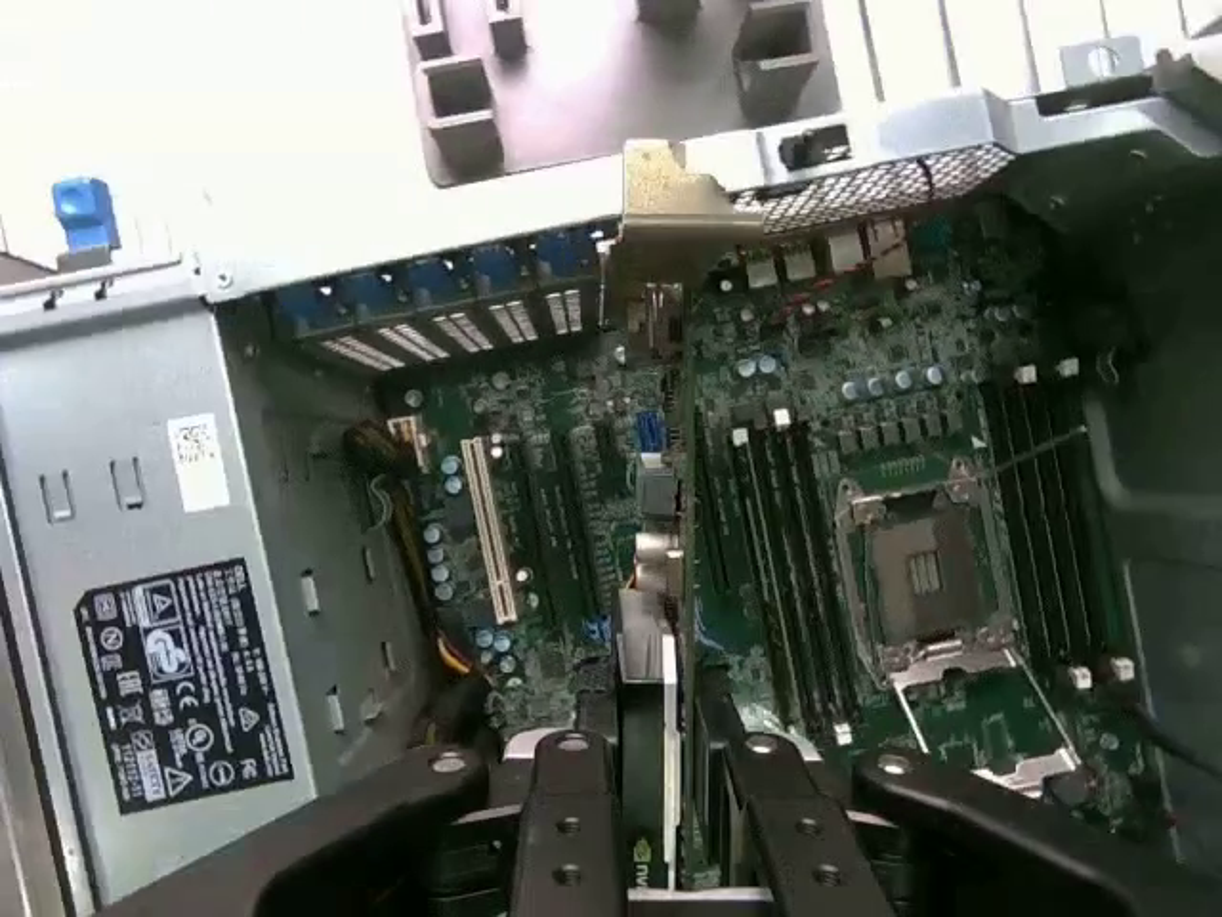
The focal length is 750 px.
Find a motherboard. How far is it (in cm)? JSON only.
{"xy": [860, 425], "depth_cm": 35.7}
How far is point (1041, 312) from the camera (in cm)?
35.8
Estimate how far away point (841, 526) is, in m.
0.355
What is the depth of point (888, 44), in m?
0.378
